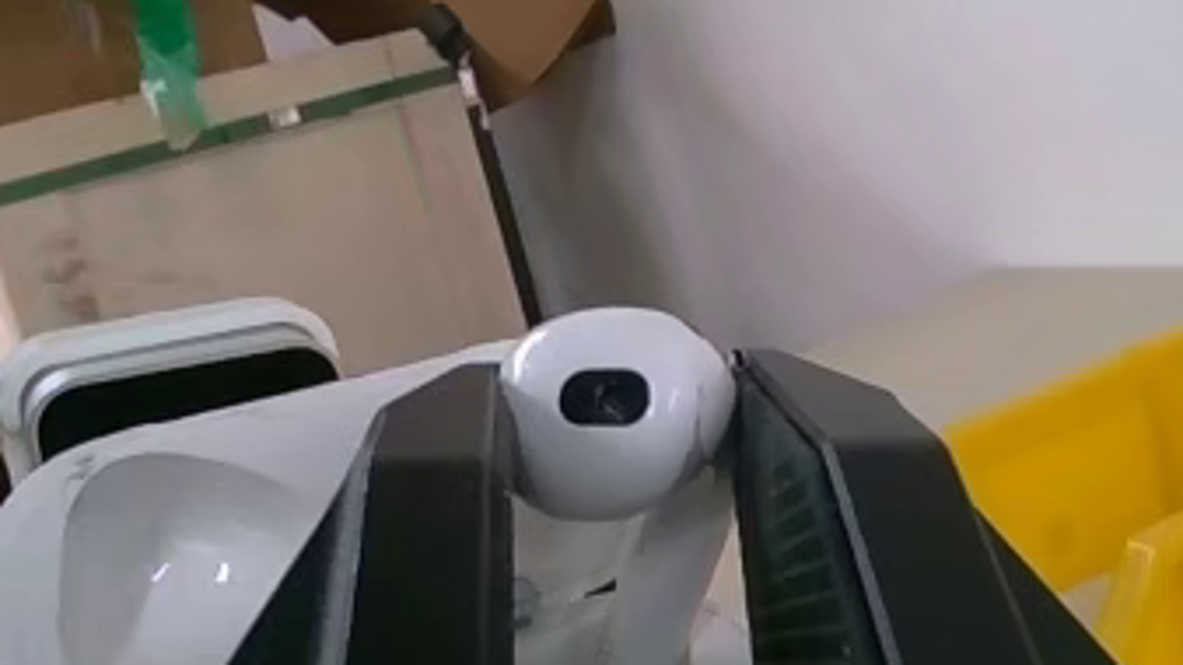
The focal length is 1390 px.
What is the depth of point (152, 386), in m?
0.170
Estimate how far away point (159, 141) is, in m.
1.018
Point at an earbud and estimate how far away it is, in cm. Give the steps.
Pixel: (617, 393)
Edges: (604, 308), (638, 512)
Apparent size = sqrt((638 - 604)**2 + (512 - 308)**2) = 207 px
True size ~ 1.4 cm
Distance = focal length * true size / apparent size = 1390 * 1.4 / 207 = 9.4 cm
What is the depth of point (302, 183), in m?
1.070
